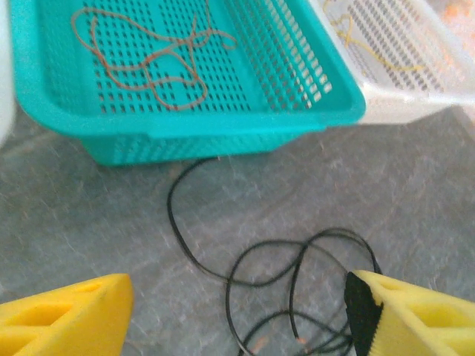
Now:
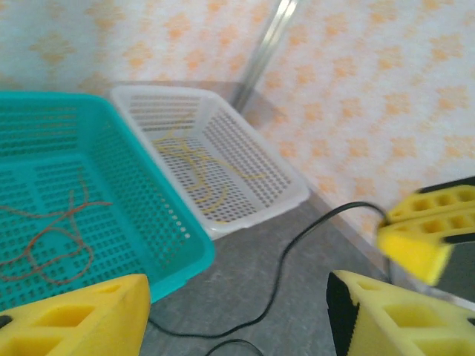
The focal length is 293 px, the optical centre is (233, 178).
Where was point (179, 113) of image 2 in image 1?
out of view
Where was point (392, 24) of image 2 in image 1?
out of view
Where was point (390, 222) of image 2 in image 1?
moved
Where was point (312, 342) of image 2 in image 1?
[440, 277]
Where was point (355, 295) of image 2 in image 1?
on the gripper
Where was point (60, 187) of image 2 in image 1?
[182, 18]
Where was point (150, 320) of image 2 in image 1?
[256, 179]
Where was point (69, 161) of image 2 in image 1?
out of view
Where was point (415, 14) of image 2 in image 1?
out of view
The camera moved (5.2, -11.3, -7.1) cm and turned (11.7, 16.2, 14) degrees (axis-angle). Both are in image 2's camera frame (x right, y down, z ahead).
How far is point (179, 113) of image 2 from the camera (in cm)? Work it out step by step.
Same point in image 1: out of view, so can't triangulate
Depth by eye ~ 65.2 cm
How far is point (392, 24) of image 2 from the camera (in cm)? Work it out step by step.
Same point in image 1: out of view, so can't triangulate
Depth by eye ~ 58.0 cm
